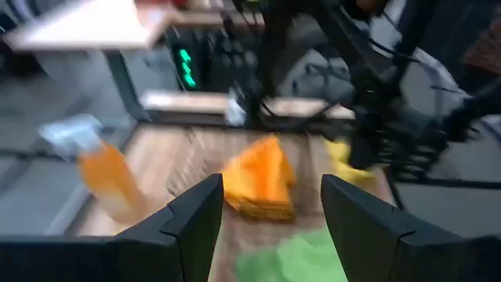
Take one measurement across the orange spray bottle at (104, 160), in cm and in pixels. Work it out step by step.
Physical size ~ 8.5 cm
Endpoints: (83, 180), (117, 150)
Apparent size = sqrt((117 - 83)**2 + (180 - 150)**2) = 45 px
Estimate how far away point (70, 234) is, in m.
0.547
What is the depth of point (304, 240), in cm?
44.2
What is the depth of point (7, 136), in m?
2.217
